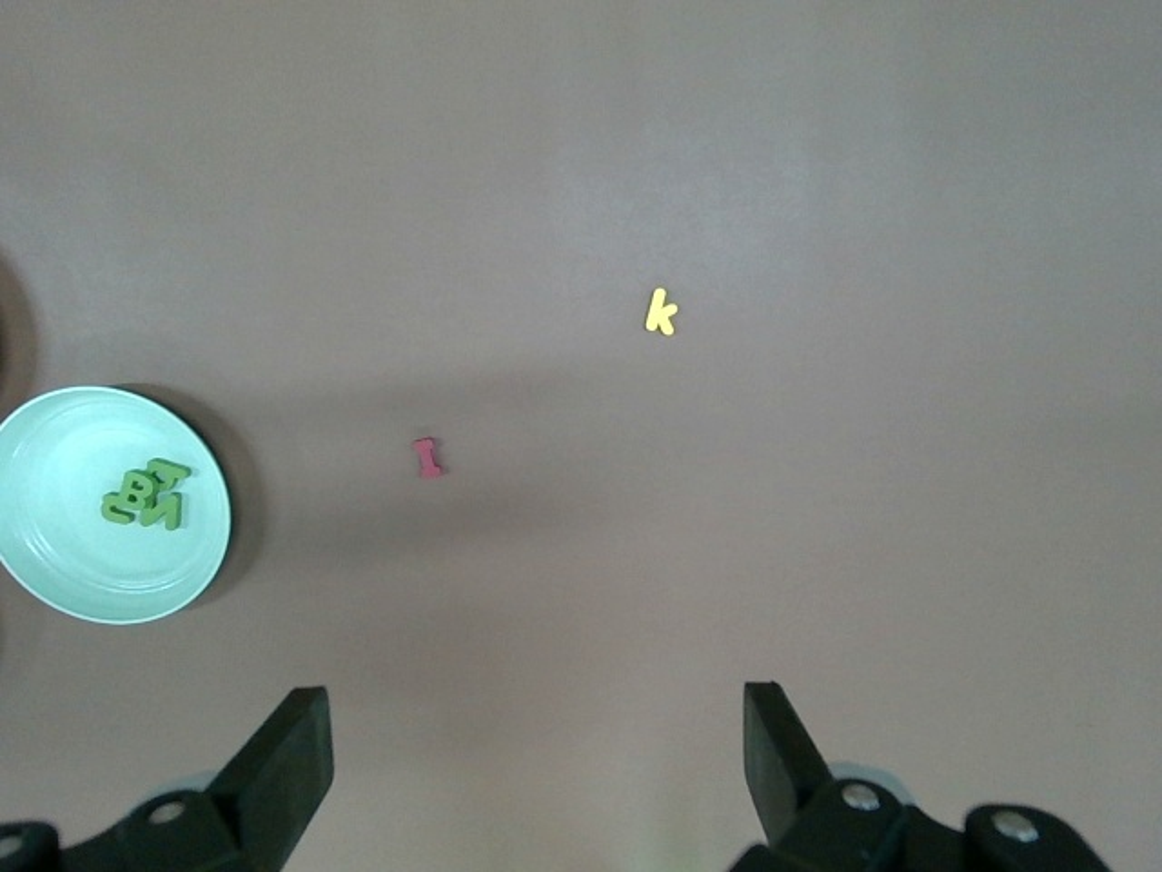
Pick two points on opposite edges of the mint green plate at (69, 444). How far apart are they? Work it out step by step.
Actual span ≈ 19.5 cm
Edge pixels: (115, 389), (115, 622)
Span in pixels = 622 - 389 = 233 px
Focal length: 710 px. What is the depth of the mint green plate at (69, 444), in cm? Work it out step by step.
Depth = focal length · actual span / span in pixels = 710 · 19.5 / 233 = 59.4 cm
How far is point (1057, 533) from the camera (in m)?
0.597
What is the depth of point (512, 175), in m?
0.535
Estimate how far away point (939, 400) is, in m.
0.572
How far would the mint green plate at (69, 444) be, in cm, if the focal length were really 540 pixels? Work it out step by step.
Depth = focal length · actual span / span in pixels = 540 · 19.5 / 233 = 45.2 cm
